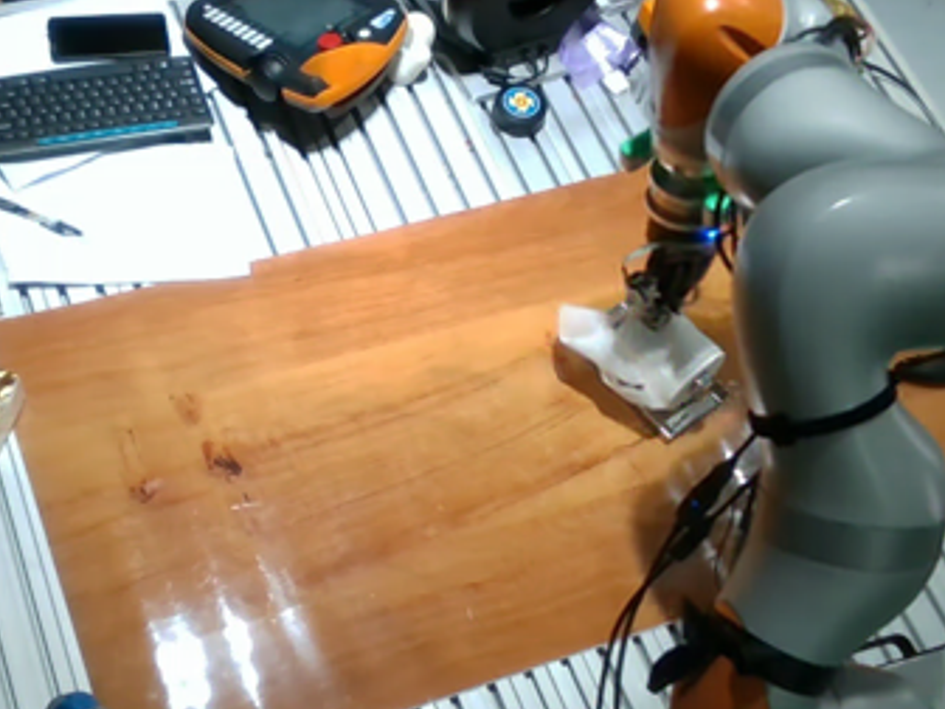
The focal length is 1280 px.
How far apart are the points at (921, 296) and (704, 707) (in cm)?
34.0
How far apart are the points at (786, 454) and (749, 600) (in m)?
0.117
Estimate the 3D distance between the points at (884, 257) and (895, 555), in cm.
21.7
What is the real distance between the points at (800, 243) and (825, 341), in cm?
6.9
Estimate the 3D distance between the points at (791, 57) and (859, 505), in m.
0.381
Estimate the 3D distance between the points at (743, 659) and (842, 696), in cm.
8.8
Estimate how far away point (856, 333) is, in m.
0.863
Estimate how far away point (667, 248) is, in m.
1.381
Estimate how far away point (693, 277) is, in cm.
144.4
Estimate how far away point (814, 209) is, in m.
0.857
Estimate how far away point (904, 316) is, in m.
0.858
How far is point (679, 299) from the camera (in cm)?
149.1
